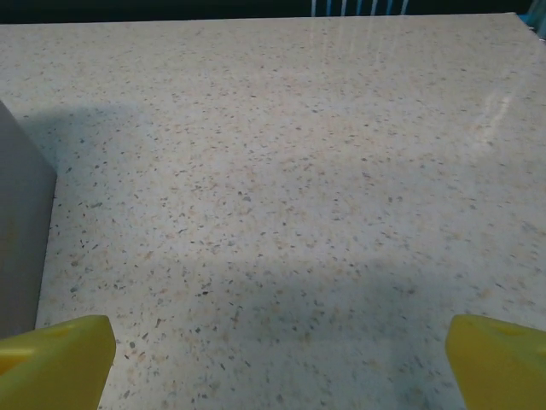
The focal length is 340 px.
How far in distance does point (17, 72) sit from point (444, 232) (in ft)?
1.364

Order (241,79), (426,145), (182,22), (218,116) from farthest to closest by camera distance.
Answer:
(182,22), (241,79), (218,116), (426,145)

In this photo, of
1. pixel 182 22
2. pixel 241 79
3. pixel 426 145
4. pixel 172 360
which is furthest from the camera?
pixel 182 22

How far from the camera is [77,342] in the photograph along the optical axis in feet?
0.259

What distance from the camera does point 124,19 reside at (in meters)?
0.417

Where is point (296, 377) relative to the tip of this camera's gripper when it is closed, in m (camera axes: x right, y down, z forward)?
(0.009, 0.045, 0.063)

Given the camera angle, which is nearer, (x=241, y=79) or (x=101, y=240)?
(x=101, y=240)

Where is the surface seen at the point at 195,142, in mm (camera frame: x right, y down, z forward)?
(-61, -52, 260)

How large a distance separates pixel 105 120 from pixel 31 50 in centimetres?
17.4

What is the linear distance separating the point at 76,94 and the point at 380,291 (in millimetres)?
311

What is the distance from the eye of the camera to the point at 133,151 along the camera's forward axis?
0.256 metres

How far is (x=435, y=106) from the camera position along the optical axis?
28.1 centimetres

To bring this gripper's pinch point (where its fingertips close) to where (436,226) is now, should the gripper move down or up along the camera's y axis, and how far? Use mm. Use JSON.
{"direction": "up", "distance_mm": 23}

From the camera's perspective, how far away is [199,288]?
0.185 m

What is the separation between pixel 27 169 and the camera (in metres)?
0.202

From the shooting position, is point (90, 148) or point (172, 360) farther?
point (90, 148)

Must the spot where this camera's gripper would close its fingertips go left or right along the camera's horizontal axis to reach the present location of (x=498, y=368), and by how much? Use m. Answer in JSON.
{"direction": "right", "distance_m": 0.049}

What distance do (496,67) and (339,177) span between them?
0.720ft

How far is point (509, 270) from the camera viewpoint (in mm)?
186

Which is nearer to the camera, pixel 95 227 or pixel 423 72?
pixel 95 227

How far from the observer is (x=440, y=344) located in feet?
0.535

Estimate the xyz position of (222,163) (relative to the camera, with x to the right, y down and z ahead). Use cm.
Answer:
(-3.8, -3.3, 24.5)

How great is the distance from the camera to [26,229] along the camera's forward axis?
0.611ft

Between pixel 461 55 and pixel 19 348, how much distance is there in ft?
1.317

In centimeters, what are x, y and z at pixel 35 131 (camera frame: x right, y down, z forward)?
(-19.8, -6.4, 27.4)

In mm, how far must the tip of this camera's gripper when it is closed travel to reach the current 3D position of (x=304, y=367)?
78
